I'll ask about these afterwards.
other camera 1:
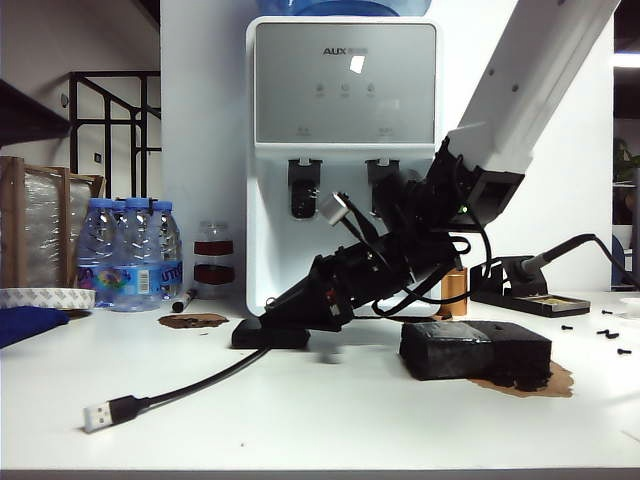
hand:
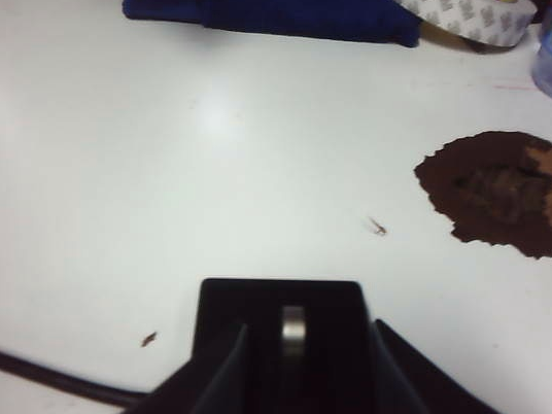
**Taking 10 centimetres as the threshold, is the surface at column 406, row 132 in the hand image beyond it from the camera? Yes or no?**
Yes.

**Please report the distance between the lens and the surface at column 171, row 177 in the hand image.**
17 centimetres.

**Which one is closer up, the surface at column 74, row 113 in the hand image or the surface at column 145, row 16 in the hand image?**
The surface at column 74, row 113 in the hand image.

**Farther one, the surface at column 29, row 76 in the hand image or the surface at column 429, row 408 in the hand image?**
The surface at column 29, row 76 in the hand image.

